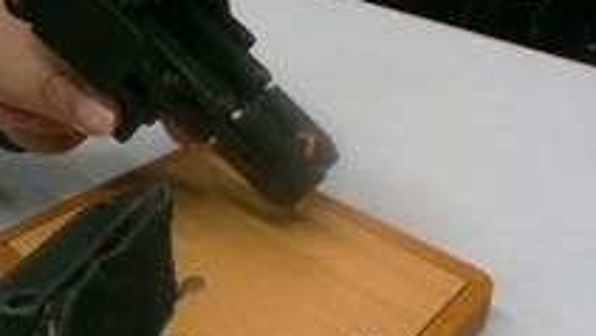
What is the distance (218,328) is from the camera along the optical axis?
211mm

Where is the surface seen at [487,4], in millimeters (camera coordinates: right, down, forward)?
(504, -435, 1612)

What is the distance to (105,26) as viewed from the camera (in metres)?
0.21

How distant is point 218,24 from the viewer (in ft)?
0.87

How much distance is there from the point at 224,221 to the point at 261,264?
0.03 metres

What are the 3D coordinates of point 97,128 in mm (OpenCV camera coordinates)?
(-75, -15, 239)

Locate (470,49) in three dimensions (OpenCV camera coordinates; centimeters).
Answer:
(14.2, -9.8, 50.0)

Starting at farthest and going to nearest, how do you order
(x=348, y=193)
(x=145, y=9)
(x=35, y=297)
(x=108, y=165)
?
(x=108, y=165) > (x=348, y=193) > (x=145, y=9) > (x=35, y=297)

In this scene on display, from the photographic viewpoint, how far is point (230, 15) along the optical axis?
0.890ft

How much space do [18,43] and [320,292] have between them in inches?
5.87

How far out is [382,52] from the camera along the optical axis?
49.4cm

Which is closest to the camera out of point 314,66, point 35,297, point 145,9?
point 35,297

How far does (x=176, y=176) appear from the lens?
29.7 centimetres

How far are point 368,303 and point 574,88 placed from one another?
29.2cm

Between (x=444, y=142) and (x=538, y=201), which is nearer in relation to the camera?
(x=538, y=201)

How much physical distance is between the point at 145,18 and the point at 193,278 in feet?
0.32

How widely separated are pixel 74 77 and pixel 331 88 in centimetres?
22.3

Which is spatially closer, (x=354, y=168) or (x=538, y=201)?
(x=538, y=201)

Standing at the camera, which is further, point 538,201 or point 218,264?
point 538,201

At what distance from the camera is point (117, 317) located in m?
0.08

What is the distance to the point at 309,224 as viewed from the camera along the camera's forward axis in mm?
262

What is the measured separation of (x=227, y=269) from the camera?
23.8cm

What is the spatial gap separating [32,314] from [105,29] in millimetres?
169
